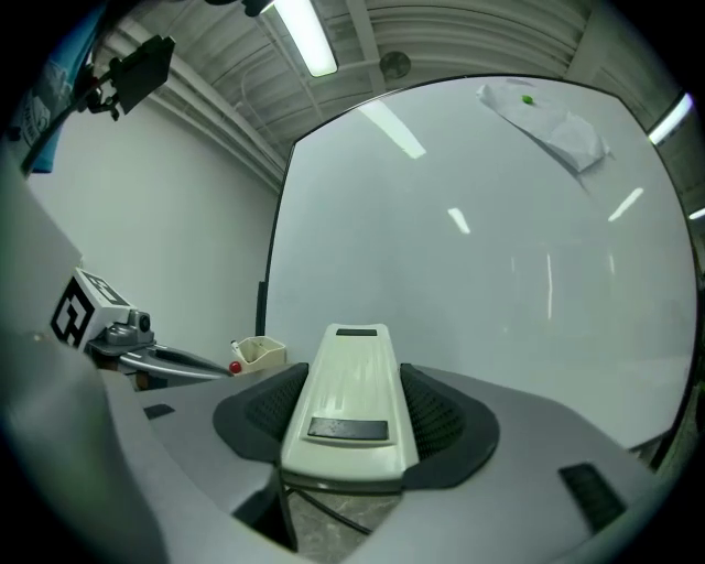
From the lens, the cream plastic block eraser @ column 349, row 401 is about 0.069 m away.
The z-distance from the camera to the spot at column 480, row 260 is 0.215 m.
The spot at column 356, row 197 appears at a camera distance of 0.349 m.
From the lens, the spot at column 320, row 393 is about 0.073 m away.
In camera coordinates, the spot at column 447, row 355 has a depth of 0.222 m.
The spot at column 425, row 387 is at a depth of 0.067 m.
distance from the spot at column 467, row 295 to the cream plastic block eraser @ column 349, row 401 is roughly 0.231 m
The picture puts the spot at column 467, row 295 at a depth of 0.220 m.
